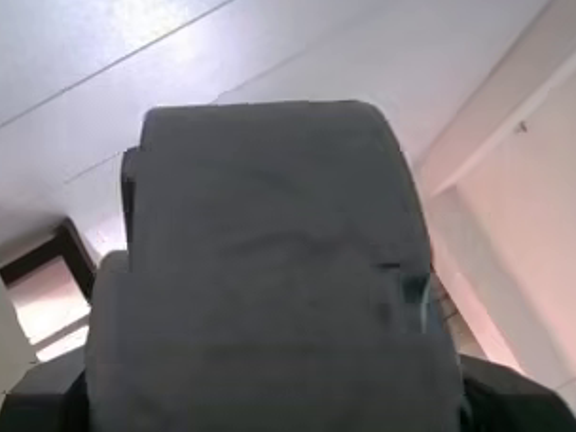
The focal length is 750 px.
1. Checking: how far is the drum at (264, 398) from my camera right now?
Depth: 7.0 cm.
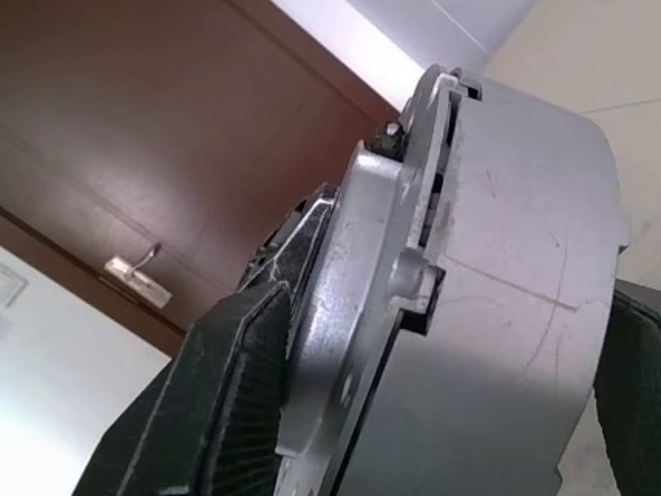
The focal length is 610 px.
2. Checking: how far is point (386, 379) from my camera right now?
Depth: 7.7 cm.
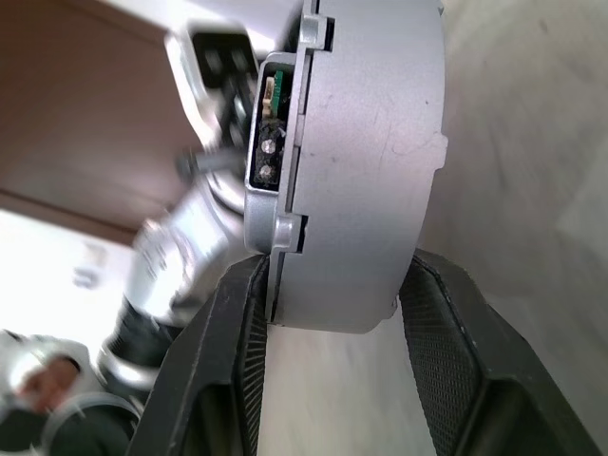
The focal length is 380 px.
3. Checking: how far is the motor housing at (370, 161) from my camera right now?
Depth: 7.4 cm.
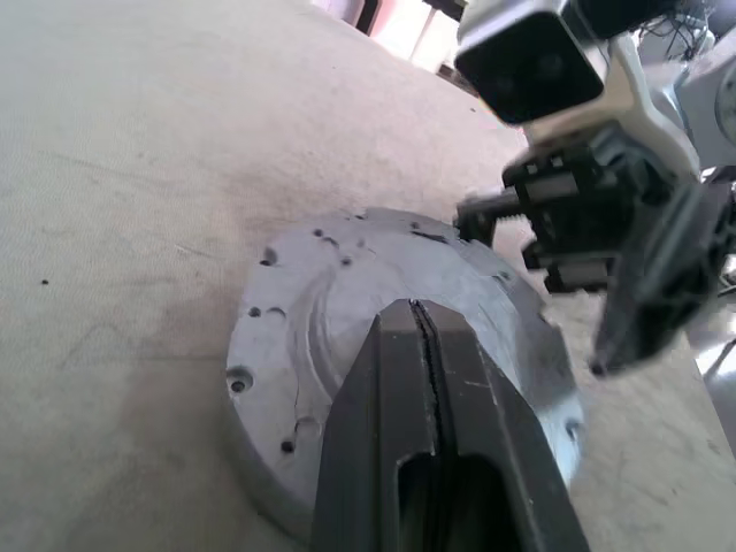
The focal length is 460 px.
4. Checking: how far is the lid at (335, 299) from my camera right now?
Depth: 11.1 cm.
